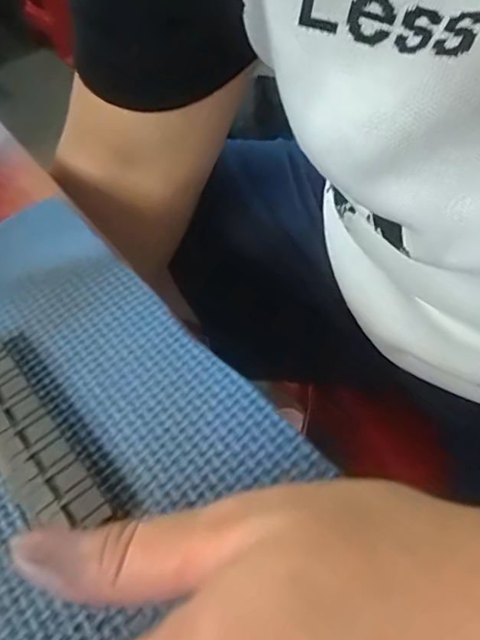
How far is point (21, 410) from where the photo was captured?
0.581 feet

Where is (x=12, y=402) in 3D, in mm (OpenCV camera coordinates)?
(-81, 29, 180)

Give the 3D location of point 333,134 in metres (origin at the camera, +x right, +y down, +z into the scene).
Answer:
(0.035, -0.068, 0.185)

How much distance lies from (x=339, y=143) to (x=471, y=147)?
1.98 inches

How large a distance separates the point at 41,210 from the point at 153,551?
0.677 ft

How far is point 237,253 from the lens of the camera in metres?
0.48

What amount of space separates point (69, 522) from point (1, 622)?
3.4 centimetres

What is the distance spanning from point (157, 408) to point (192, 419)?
15mm

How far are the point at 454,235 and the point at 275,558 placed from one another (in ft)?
0.45

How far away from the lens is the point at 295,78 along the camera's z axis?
187 millimetres

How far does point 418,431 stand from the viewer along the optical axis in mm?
435

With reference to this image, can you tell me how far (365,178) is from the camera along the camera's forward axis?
18.3 centimetres

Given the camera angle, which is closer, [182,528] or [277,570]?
[277,570]

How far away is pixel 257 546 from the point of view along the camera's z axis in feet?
0.32

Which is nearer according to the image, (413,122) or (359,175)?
(413,122)

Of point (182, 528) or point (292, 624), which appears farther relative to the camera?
point (182, 528)

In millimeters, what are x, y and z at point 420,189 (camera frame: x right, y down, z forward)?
(63, -46, 174)

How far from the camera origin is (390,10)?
156mm

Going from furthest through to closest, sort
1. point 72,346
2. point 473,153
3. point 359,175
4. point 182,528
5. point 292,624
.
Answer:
point 72,346 → point 359,175 → point 473,153 → point 182,528 → point 292,624

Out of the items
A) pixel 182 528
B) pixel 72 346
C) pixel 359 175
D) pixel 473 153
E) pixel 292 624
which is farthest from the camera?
pixel 72 346

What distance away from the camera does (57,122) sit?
89.83 inches

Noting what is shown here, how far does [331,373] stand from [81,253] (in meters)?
0.32

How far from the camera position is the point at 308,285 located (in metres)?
0.49
